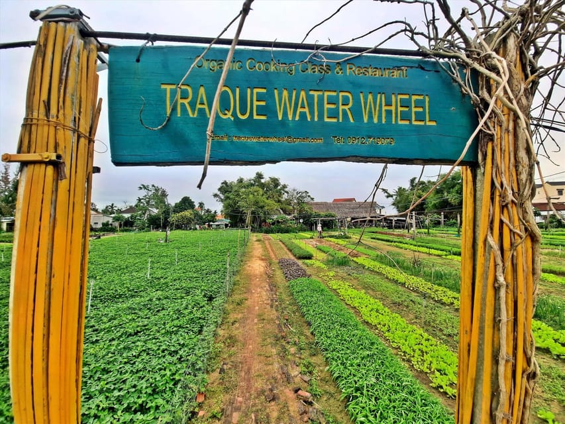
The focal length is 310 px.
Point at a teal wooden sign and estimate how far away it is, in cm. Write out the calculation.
Pixel: (285, 107)
Edge pixels: (110, 102), (476, 118)
Span in the image = √((476 - 110)² + (118 - 102)²) = 366 px
Actual span ≈ 150.6 cm
Distance from the camera = focal length · actual span / span in the image = 310 · 150.6 / 366 = 127.6 cm
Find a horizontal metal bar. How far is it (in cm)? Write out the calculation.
Pixel: (252, 44)
Edge pixels: (83, 33), (424, 54)
Span in the image = √((424 - 83)² + (54 - 33)²) = 342 px
Actual span ≈ 138.7 cm
Distance from the camera = focal length · actual span / span in the image = 310 · 138.7 / 342 = 125.7 cm
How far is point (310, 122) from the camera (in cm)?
127.5
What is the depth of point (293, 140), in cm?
126.4
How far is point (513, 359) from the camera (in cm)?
117.3
